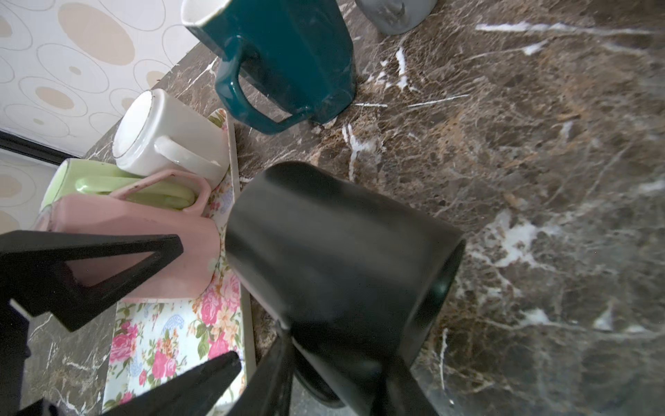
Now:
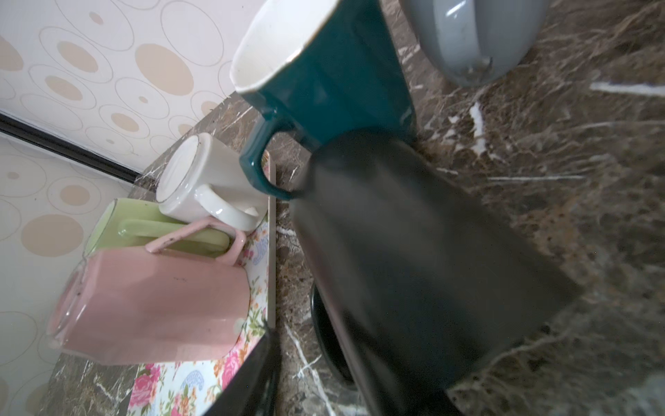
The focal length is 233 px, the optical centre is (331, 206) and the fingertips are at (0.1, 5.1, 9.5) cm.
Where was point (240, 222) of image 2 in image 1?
[204, 169]
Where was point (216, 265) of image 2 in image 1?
[184, 214]
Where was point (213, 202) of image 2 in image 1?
[174, 151]
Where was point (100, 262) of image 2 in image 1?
[67, 203]
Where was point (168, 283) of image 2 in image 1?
[139, 223]
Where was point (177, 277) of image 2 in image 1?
[147, 219]
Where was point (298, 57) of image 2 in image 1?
out of view
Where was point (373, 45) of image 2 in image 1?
out of view
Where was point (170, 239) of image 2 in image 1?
[135, 187]
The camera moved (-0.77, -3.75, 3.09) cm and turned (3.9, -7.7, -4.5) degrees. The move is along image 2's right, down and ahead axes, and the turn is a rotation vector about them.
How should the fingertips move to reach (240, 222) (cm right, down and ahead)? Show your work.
Same point in image 1: (204, 169)
Lens distortion: small, but non-square pixels can throw off triangulation
Depth by eye ≈ 20.3 cm
Right of the camera = (x - centre x) · depth / focal length = (240 - 331) · 20.3 / 233 = -7.9 cm
Down from the camera = (y - centre y) · depth / focal length = (222 - 206) · 20.3 / 233 = 1.4 cm
Offset = (right, down, depth) - fingertips = (-7.9, 1.4, 20.3) - (0.1, 5.1, 9.5) = (-8.0, -3.7, 10.8) cm
Between the fingers? no
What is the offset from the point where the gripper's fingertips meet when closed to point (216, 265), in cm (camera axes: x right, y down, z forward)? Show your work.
Same point in image 1: (184, 214)
Lens distortion: small, but non-square pixels can throw off triangulation
Depth by eye ≈ 21.8 cm
Right of the camera ≈ -10.7 cm
Down from the camera ≈ 5.1 cm
Offset = (right, down, depth) - fingertips = (-10.7, 5.1, 21.8) - (0.1, 5.1, 9.5) = (-10.8, 0.0, 12.3) cm
Between the fingers? no
